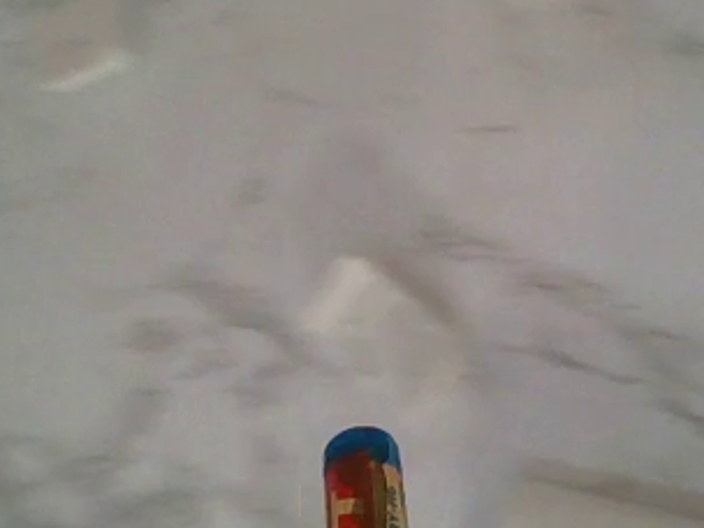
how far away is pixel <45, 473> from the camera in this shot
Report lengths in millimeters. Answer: 433 mm
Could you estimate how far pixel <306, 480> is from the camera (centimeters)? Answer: 34.0 cm
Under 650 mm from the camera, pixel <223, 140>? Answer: Yes
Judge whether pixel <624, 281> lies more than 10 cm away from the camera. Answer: Yes
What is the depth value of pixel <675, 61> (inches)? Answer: 10.3 in
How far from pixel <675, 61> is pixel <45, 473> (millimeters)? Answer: 334 mm
